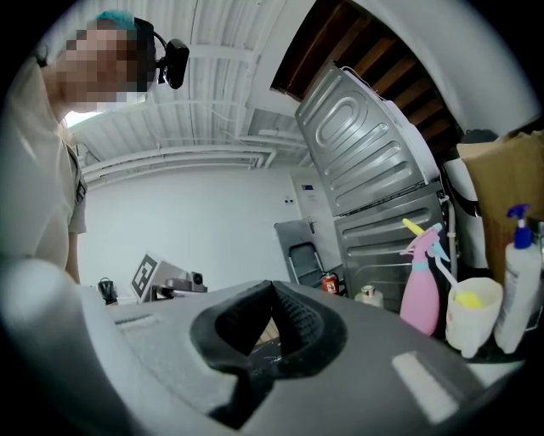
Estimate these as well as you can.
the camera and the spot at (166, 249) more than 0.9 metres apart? yep
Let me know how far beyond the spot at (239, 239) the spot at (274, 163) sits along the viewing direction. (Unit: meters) 0.67 metres
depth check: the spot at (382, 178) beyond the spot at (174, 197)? nope
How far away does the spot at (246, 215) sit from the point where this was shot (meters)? 2.00 metres
